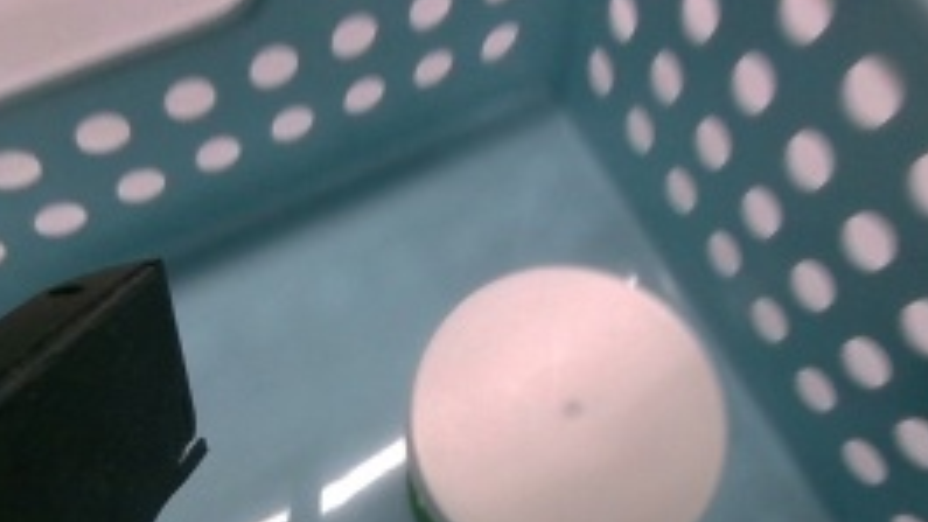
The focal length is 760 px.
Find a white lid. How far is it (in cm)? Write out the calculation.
Pixel: (569, 422)
Edges: (411, 425), (723, 425)
Span in pixels = 723 − 411 = 312 px
Actual span ≈ 3.9 cm
Distance from the camera = focal length × actual span ÷ span in pixels = 760 × 3.9 ÷ 312 = 9.5 cm
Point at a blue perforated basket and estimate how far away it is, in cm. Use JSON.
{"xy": [737, 120], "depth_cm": 12.5}
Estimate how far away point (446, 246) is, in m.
0.161
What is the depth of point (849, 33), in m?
0.099
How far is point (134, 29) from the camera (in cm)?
11.4
